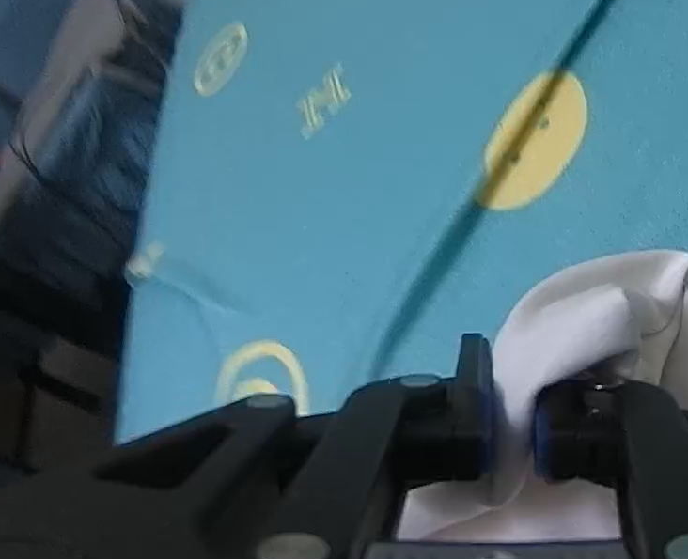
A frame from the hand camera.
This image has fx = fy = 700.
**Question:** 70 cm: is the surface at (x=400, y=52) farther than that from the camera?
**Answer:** No.

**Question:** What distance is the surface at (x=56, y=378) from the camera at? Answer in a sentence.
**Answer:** The range from the camera to the surface at (x=56, y=378) is 144.9 cm.

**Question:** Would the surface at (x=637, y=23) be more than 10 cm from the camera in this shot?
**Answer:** Yes.

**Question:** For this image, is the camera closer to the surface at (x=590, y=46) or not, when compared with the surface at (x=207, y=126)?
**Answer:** Yes.

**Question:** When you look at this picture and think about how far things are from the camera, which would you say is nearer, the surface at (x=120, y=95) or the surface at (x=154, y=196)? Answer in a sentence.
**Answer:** Of the surface at (x=120, y=95) and the surface at (x=154, y=196), the one in front from the camera's view is the surface at (x=154, y=196).

